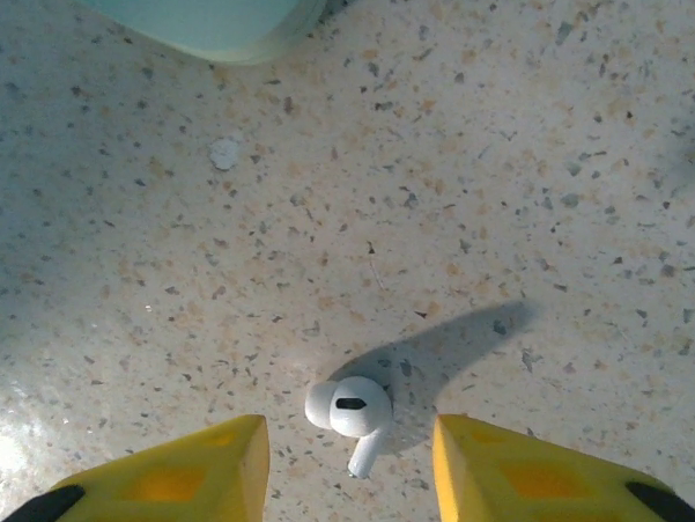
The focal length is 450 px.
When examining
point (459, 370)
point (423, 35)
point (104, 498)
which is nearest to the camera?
point (104, 498)

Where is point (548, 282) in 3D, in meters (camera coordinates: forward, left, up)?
(0.111, -0.049, -0.005)

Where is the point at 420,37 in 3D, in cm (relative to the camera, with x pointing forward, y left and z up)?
(9.9, -1.6, 4.9)

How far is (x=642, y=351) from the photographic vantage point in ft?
0.369

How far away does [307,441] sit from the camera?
0.434 feet

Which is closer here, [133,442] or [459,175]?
[459,175]

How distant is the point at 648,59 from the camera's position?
9.5 centimetres

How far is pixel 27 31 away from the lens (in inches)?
4.30

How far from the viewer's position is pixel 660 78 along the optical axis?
0.315 ft

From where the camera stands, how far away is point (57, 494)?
0.199ft

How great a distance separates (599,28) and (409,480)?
12.4 cm

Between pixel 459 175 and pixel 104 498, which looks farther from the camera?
pixel 459 175

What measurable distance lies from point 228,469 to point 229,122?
0.078 meters

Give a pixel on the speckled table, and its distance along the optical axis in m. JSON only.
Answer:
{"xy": [516, 161], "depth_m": 0.104}

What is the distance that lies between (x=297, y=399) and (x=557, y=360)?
71mm

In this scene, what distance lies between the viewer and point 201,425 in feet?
0.445

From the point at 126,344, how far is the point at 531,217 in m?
0.116

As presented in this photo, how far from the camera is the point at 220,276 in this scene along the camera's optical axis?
12.1 centimetres
